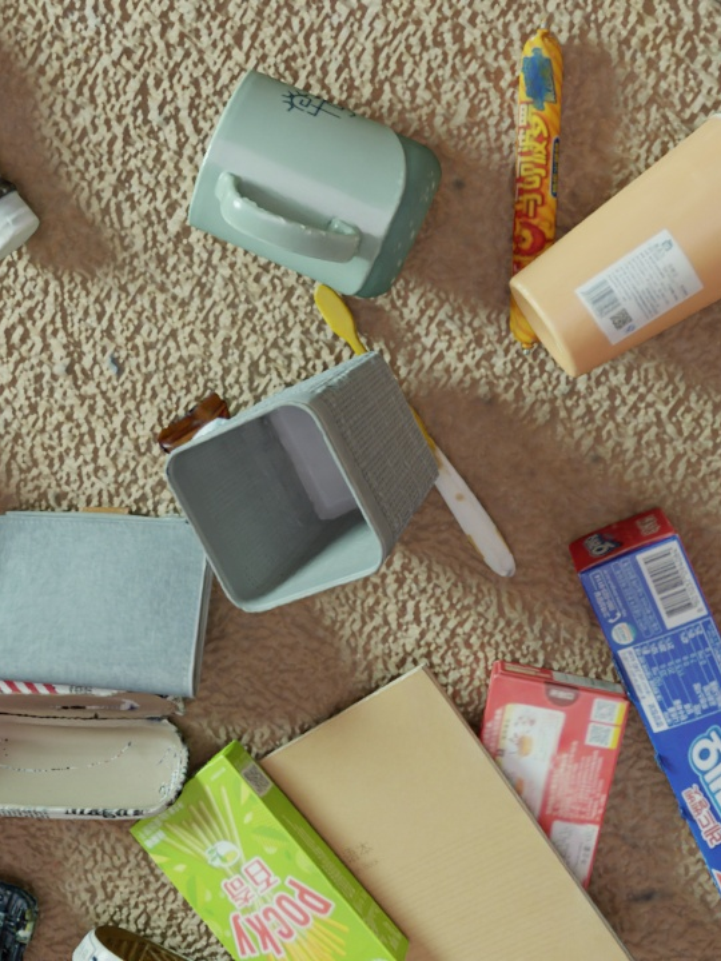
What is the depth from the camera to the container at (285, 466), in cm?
61.7
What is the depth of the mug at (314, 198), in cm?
59.5
